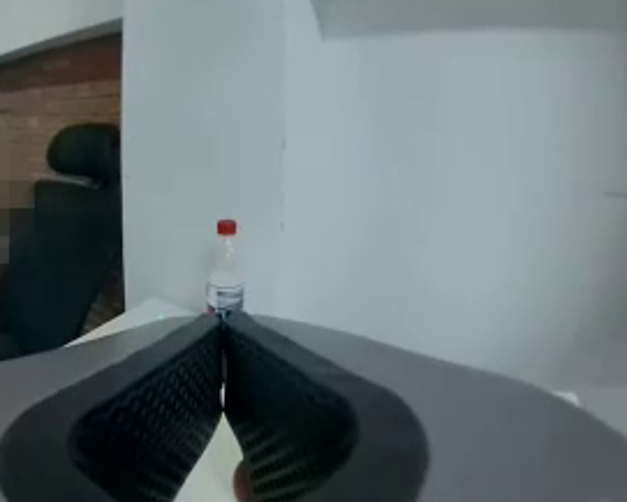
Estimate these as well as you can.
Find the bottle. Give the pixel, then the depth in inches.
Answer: <225, 267>, 21.6 in
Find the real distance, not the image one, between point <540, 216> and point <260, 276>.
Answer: Approximately 19.5 in.
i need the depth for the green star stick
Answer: I can't see the green star stick here.
